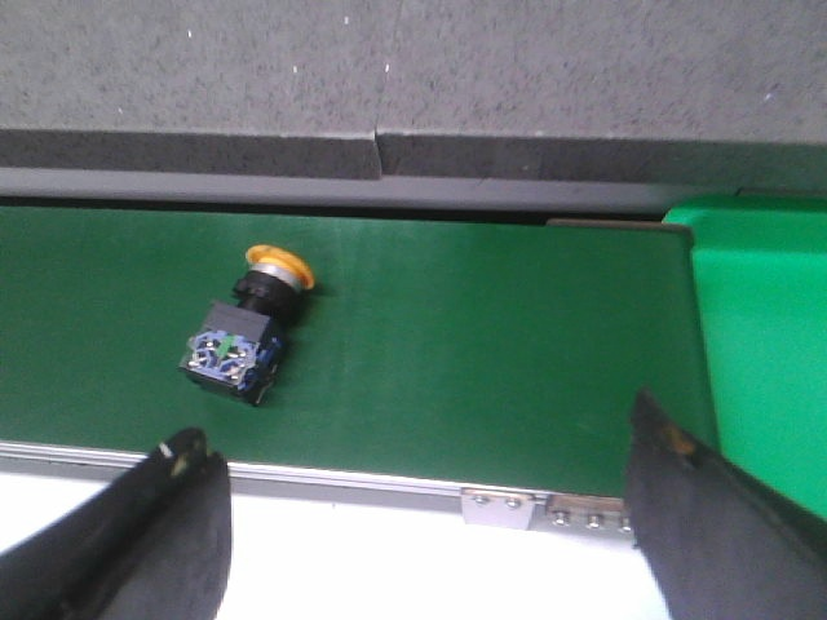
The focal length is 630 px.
To grab the button at (247,330), do I steer left or right?
Answer:
left
How far forward is the button at (247,330), measured from the fingertips along where the gripper points (mm)? Number only.
Answer:
174
from the fingertips, is the green belt at (452,350) under 280 millimeters away
Yes or no?
Answer:
yes
